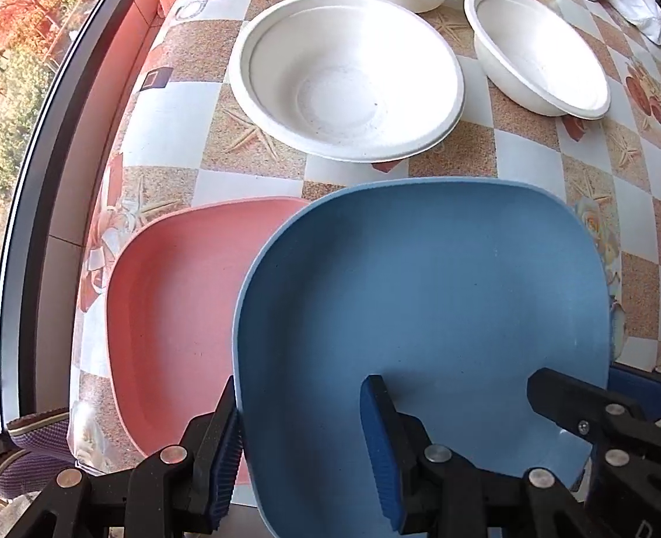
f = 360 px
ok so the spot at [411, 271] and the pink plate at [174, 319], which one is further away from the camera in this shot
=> the pink plate at [174, 319]
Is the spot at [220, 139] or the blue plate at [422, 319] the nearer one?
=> the blue plate at [422, 319]
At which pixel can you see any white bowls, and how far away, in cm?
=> [349, 73], 21.8 cm
